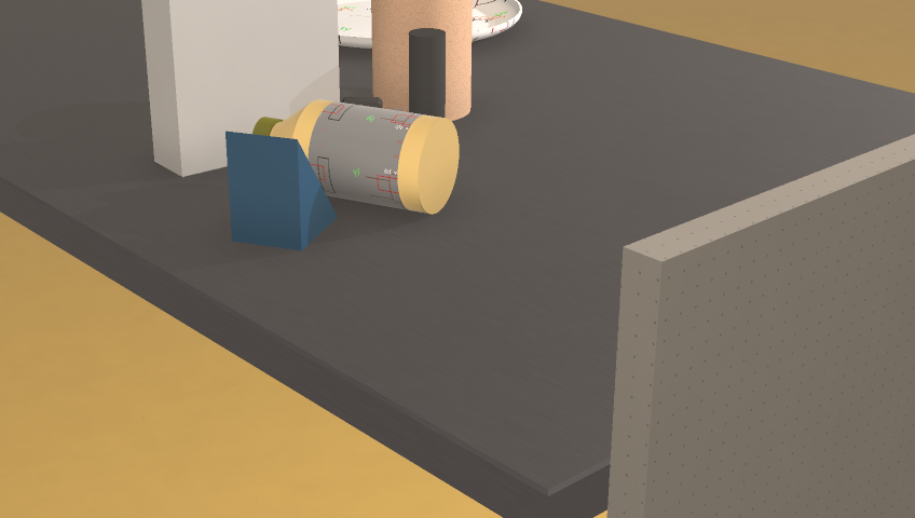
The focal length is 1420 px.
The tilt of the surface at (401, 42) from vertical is 0 degrees.
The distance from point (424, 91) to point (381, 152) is 16.6 centimeters.
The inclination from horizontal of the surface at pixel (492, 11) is 16 degrees.
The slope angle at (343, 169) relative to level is 89 degrees.
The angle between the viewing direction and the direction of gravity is 67 degrees.
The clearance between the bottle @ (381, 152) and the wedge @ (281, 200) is 1.8 centimeters.
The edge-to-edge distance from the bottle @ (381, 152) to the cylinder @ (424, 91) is 9.6 centimeters.
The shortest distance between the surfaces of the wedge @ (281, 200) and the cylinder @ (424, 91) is 16.9 centimeters.
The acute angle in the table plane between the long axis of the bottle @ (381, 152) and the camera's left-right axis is 24 degrees.
